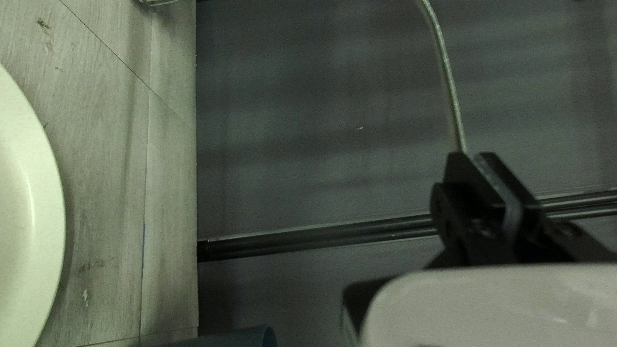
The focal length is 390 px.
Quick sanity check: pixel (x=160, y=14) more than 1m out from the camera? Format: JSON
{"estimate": false}
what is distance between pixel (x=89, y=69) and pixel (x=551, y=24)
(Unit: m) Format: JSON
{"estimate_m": 0.746}
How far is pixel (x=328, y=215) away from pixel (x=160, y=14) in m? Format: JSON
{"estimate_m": 0.414}
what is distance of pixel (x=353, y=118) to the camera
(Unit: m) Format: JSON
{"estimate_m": 0.716}
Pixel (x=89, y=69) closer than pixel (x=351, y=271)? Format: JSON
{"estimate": true}
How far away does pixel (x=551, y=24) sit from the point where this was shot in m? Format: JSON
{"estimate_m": 0.707}
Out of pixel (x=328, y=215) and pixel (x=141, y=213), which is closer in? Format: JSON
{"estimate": "pixel (x=141, y=213)"}
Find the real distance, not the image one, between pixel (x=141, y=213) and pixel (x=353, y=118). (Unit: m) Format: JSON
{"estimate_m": 0.402}
